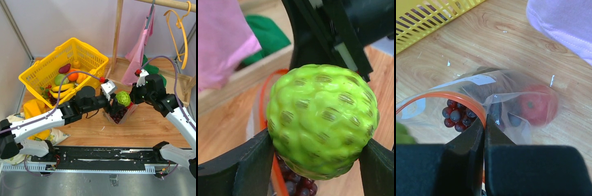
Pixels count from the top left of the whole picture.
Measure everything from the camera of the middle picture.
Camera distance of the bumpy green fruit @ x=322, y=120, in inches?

4.2 inches

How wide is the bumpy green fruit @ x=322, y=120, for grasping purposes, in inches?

2.7 inches

